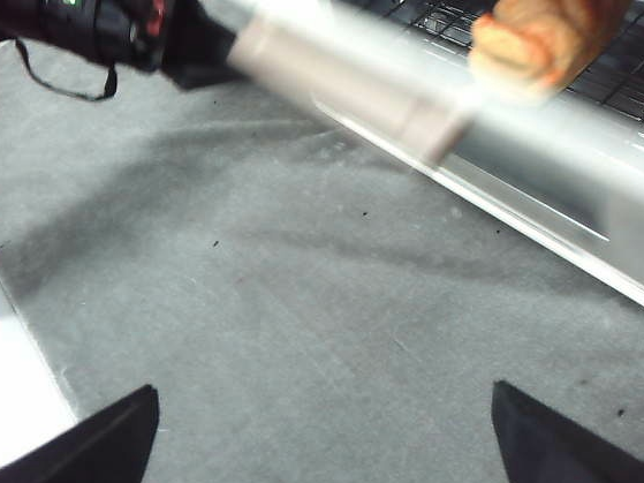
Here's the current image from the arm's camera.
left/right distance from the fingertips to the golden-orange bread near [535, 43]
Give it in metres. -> The side offset from the fingertips to the golden-orange bread near [535, 43] works out to 0.107 m to the right.
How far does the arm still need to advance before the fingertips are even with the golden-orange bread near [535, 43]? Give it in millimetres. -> Moving straight along its axis, the tool tip reaches the level of the golden-orange bread near [535, 43] after 187 mm.
